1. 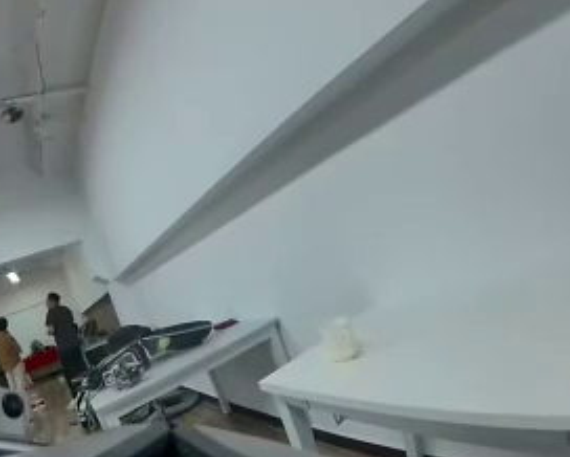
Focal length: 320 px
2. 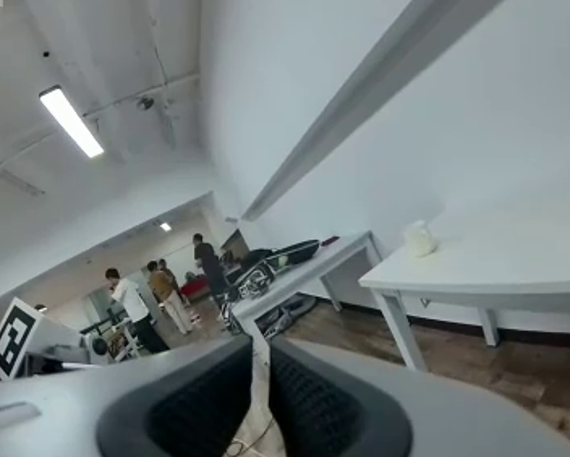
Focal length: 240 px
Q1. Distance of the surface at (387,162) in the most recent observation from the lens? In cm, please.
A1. 120cm

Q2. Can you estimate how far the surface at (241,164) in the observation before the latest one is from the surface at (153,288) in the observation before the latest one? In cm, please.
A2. 185cm

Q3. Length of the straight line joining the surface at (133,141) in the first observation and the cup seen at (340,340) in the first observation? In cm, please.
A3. 188cm

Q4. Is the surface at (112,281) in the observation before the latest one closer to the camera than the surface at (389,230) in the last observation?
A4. no

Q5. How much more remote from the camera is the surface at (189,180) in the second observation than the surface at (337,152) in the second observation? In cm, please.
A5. 218cm

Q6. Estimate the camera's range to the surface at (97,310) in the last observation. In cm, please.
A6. 435cm

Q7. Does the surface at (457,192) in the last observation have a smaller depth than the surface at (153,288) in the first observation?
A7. yes

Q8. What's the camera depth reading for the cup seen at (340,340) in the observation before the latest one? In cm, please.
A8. 76cm

